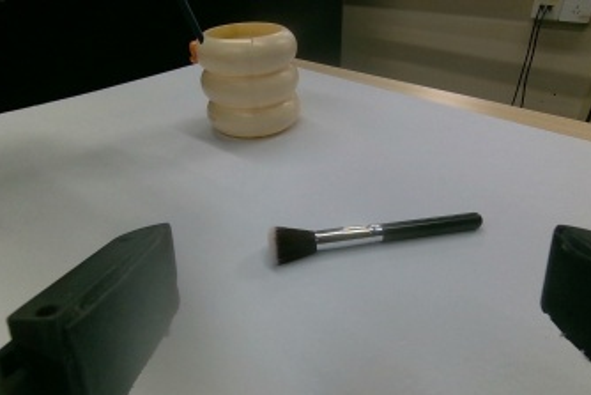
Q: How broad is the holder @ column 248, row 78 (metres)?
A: About 0.098 meters, judging by the image.
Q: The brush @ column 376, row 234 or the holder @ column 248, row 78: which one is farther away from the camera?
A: The holder is the farther one.
